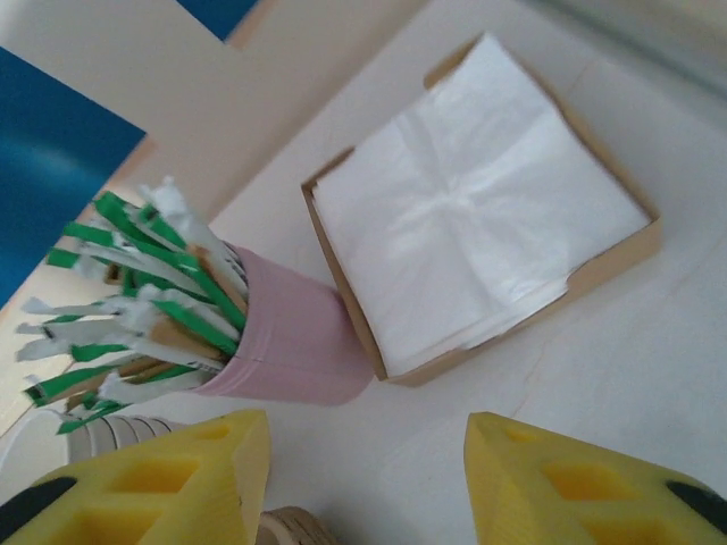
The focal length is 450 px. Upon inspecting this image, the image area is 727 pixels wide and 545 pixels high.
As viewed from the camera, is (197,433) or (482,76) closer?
(197,433)

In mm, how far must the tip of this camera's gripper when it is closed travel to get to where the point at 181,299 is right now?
145

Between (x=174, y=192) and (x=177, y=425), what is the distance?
0.705 feet

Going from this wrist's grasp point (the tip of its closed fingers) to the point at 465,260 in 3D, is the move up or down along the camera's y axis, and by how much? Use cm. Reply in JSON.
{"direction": "up", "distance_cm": 4.2}

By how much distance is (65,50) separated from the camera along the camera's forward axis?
385mm

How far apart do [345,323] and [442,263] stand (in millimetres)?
88

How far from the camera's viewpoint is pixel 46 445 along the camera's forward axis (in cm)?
30.2

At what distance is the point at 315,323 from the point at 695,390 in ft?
0.795

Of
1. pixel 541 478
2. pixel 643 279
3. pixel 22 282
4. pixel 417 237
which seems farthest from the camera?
pixel 22 282

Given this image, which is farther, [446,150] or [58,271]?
[58,271]

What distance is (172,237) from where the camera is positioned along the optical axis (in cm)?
24.7

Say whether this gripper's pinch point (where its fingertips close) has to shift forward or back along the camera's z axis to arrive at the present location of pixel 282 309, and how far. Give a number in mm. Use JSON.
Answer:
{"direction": "forward", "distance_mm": 197}

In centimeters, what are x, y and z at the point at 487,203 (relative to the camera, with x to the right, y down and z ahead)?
(9.3, -5.1, 32.9)

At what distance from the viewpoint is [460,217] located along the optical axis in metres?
0.337

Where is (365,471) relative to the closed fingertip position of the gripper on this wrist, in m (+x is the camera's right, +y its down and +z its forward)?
(0.002, 0.130, 0.270)

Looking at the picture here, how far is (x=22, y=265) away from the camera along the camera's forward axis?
513 mm

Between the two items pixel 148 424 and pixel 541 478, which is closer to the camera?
pixel 541 478

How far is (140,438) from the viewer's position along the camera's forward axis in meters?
0.311

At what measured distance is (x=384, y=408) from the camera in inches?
14.62

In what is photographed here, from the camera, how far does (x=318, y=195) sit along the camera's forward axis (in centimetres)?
42.0

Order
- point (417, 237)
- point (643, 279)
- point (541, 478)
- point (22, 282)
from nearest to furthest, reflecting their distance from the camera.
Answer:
point (541, 478)
point (643, 279)
point (417, 237)
point (22, 282)

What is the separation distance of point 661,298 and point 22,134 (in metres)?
0.552

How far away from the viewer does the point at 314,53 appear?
49.0 cm

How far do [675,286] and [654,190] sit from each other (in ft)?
0.233

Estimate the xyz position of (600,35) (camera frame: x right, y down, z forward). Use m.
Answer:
(0.211, -0.209, 0.389)

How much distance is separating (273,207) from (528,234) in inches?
12.12

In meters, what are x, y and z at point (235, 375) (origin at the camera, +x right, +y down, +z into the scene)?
(-0.077, 0.063, 0.273)
